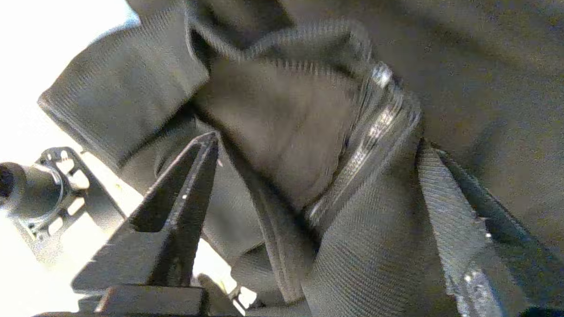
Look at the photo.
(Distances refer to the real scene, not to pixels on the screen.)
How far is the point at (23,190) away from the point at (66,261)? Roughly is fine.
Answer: 14 centimeters
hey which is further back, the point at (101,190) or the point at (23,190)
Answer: the point at (101,190)
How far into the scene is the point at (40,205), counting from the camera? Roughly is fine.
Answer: 46 centimeters
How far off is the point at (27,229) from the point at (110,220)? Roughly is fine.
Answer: 14 centimeters
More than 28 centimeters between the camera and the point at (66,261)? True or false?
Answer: true
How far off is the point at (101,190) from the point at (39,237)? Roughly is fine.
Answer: 12 centimeters
